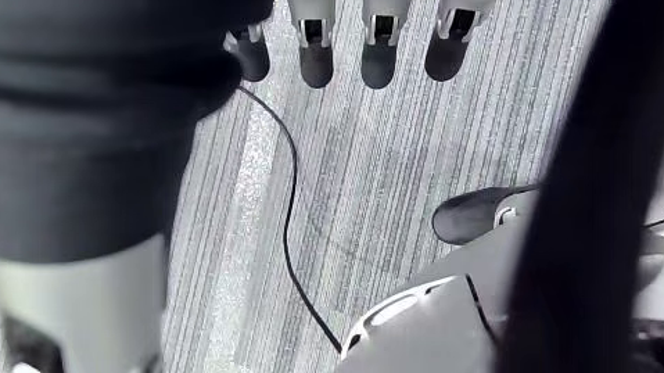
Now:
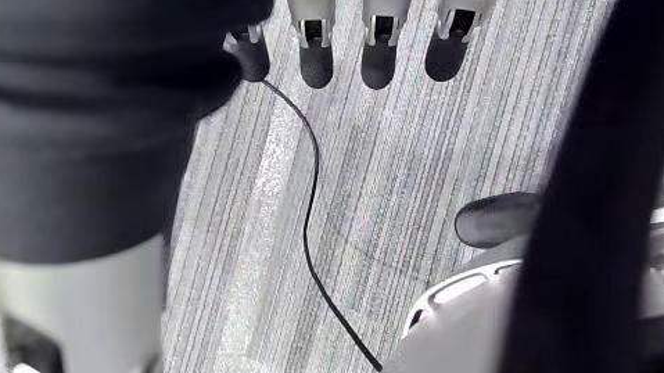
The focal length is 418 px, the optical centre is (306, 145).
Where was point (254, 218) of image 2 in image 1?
[235, 224]
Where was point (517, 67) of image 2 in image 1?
[487, 64]
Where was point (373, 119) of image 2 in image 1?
[349, 121]
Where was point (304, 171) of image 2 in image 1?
[283, 175]
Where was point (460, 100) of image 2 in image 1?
[433, 99]
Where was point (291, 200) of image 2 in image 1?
[272, 204]
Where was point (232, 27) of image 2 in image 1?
on the gripper
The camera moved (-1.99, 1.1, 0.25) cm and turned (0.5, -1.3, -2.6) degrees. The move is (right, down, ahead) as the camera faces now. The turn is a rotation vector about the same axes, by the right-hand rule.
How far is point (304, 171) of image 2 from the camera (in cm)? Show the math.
Same point in image 1: (283, 175)
Lens distortion: small
Corrected for the turn = (283, 175) rotated by (-0.5, 1.3, 2.6) degrees = (291, 178)
Parallax in x = 291 − 304 = -13 px
Pixels from centre = 291 − 306 = -15 px
Depth = (focal length × move right − pixels from centre × move ahead) / parallax = (418 × (-1.99) − (-15) × 0.25) / (-13) = (-831.82 − (-3.75)) / (-13) = -828.07 / (-13) = 63.7 cm
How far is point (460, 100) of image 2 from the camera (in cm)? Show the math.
Same point in image 1: (433, 99)
Lens distortion: small
Corrected for the turn = (433, 99) rotated by (-0.5, 1.3, 2.6) degrees = (445, 108)
Parallax in x = 445 − 460 = -15 px
Pixels from centre = 445 − 306 = 139 px
Depth = (focal length × move right − pixels from centre × move ahead) / parallax = (418 × (-1.99) − 139 × 0.25) / (-15) = (-831.82 − 34.75) / (-15) = -866.57 / (-15) = 57.8 cm
